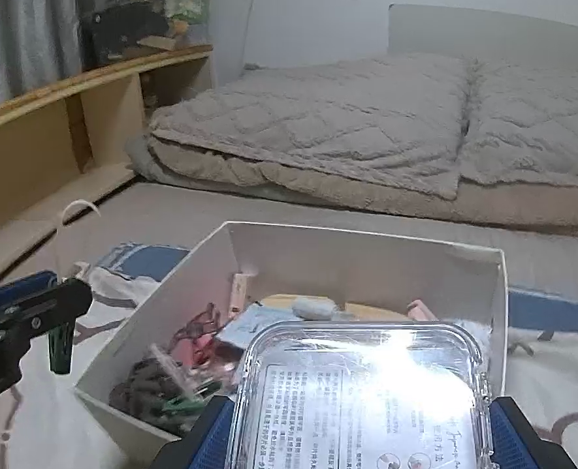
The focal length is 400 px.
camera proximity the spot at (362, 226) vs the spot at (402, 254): spot at (402, 254)
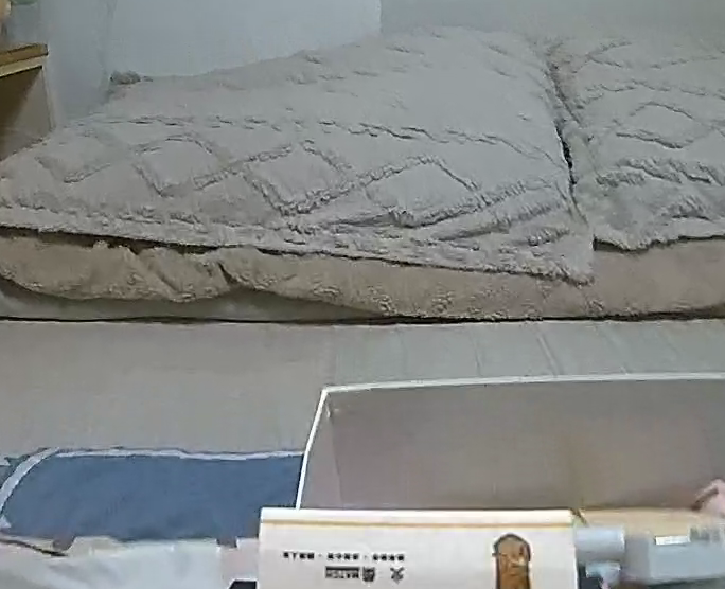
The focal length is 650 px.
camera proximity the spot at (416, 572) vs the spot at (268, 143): spot at (416, 572)
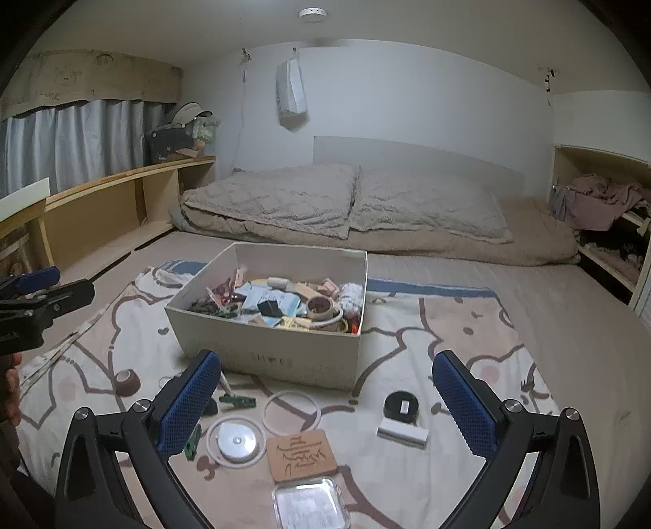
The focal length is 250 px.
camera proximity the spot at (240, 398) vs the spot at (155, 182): spot at (240, 398)
